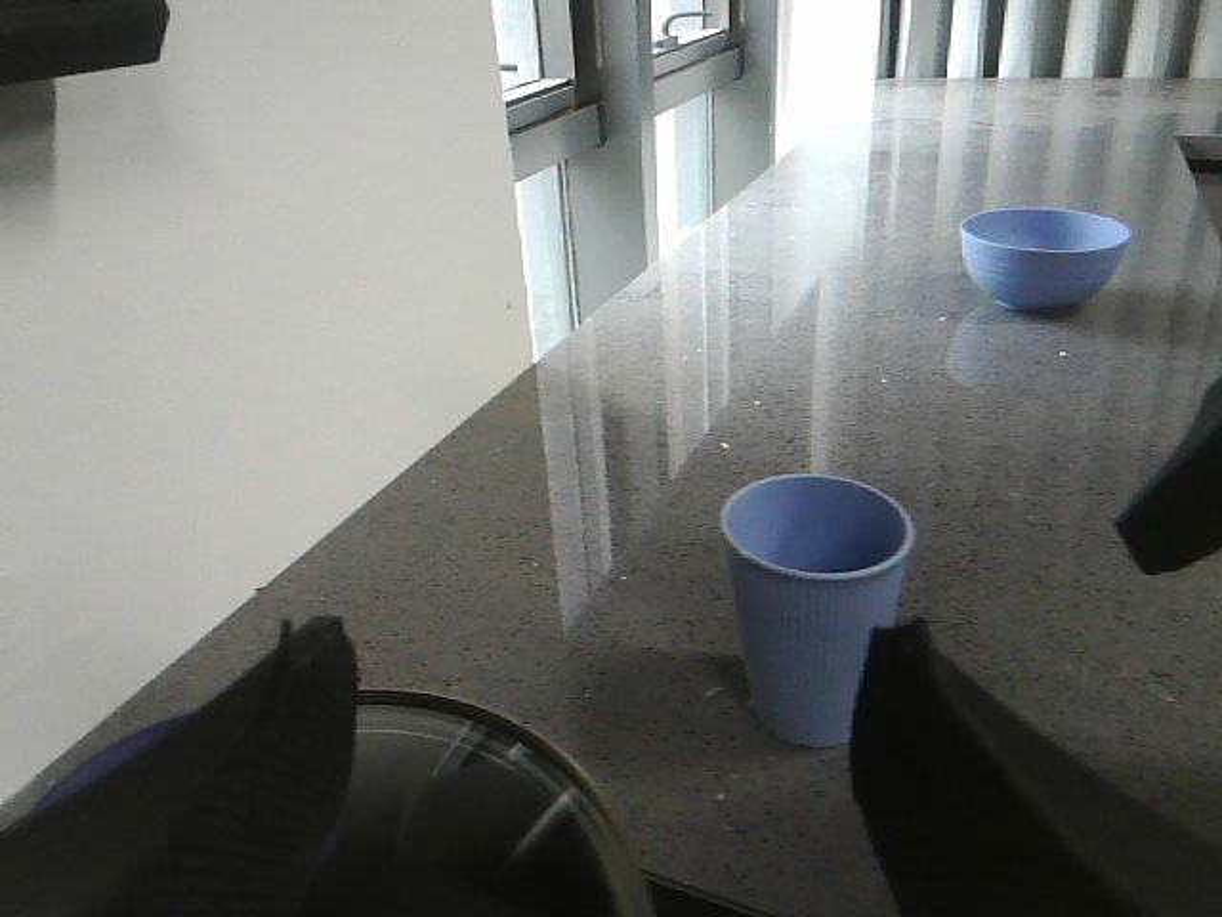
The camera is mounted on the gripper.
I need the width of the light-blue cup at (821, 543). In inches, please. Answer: 2.7 inches
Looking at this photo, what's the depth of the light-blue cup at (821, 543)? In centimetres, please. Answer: 46.6 centimetres
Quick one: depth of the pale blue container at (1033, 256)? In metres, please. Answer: 0.874 metres
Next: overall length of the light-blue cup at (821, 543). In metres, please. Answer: 0.127 metres
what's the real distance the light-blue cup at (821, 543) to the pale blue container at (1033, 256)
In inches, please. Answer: 21.3 inches
